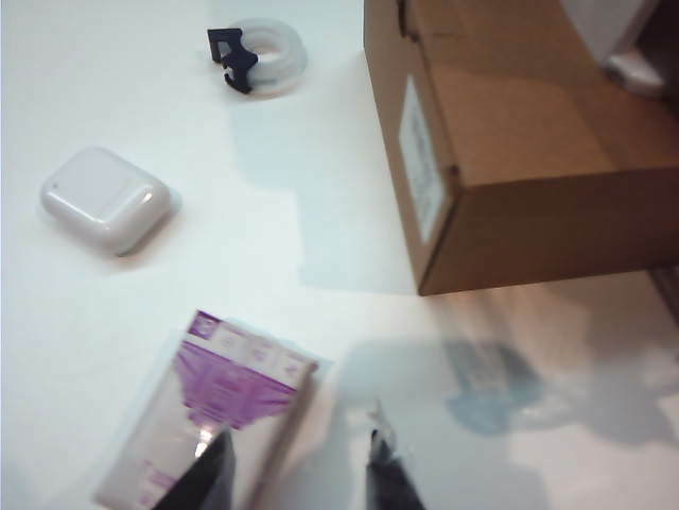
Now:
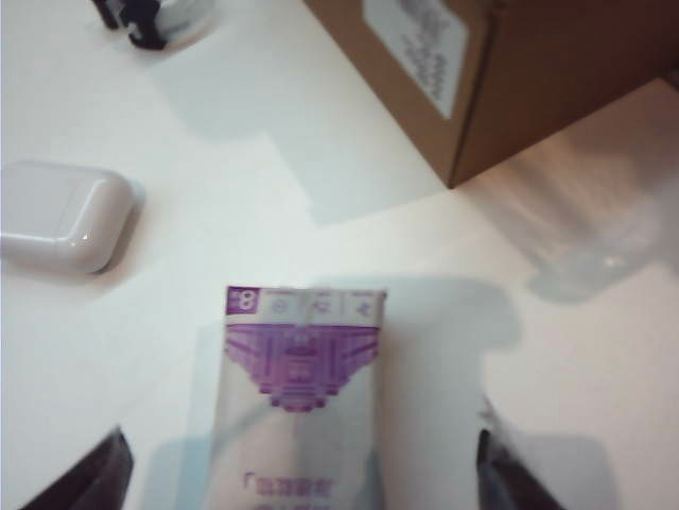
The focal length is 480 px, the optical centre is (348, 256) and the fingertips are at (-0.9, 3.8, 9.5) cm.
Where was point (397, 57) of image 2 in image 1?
[409, 179]
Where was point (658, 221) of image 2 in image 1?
[587, 392]
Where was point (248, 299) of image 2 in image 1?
[208, 326]
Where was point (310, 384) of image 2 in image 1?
[222, 413]
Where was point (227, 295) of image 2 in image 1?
[195, 317]
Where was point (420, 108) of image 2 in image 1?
[412, 225]
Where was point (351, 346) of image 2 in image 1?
[267, 396]
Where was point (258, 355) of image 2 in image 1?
[195, 374]
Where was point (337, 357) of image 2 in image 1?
[252, 401]
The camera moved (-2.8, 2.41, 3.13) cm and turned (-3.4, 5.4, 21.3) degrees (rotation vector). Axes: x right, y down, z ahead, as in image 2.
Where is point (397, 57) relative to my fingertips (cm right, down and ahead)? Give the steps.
In image 1: (409, 179)
Lens distortion: small
With the camera's turn undone = (409, 179) rotated by (3.4, -5.4, -21.3) degrees = (327, 142)
Parallax in y = 142 - 57 = 85 px
Pixels from centre = 142 - 256 = -114 px
Depth = (focal length * move down - pixels from centre * move ahead) / parallax = (480 * 2.41 - (-114) * 3.13) / 85 = (1156.8 - (-356.82)) / 85 = 1513.62 / 85 = 17.8 cm
Right of the camera = (x - centre x) * depth / focal length = (397 - 348) * 17.8 / 480 = 1.8 cm
Down from the camera = (y - centre y) * depth / focal length = (57 - 256) * 17.8 / 480 = -7.4 cm
Offset = (right, down, depth) - fingertips = (1.8, -7.4, 17.8) - (-0.9, 3.8, 9.5) = (2.7, -11.2, 8.3) cm
If I closed now, would that point be between the fingertips? no
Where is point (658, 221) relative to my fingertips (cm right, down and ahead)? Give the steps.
In image 1: (587, 392)
Lens distortion: small
With the camera's turn undone = (587, 392) rotated by (3.4, -5.4, -21.3) degrees = (558, 275)
Parallax in x = 558 - 658 = -100 px
Pixels from centre = 558 - 348 = 210 px
Depth = (focal length * move right - pixels from centre * move ahead) / parallax = (480 * (-2.8) - 210 * 3.13) / (-100) = (-1344 - 657.3) / (-100) = -2001.3 / (-100) = 20.0 cm
Right of the camera = (x - centre x) * depth / focal length = (658 - 348) * 20.0 / 480 = 12.9 cm
Down from the camera = (y - centre y) * depth / focal length = (221 - 256) * 20.0 / 480 = -1.5 cm
Offset = (right, down, depth) - fingertips = (12.9, -1.5, 20.0) - (-0.9, 3.8, 9.5) = (13.8, -5.3, 10.5) cm
If I closed now, would that point be between the fingertips? no
